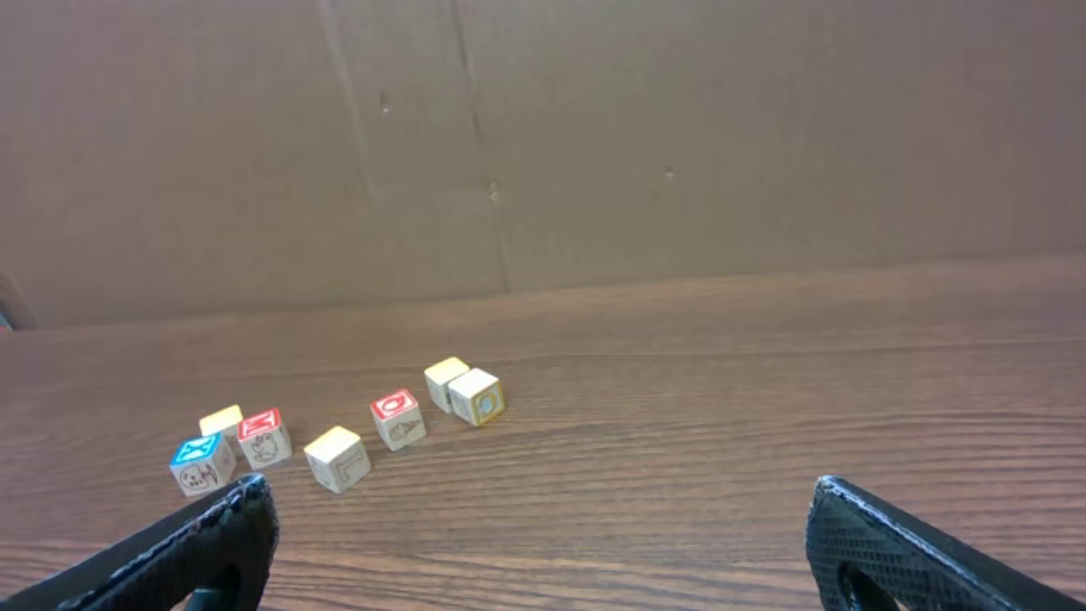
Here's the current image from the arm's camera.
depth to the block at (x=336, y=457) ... 376 millimetres
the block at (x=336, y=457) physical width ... 39 millimetres
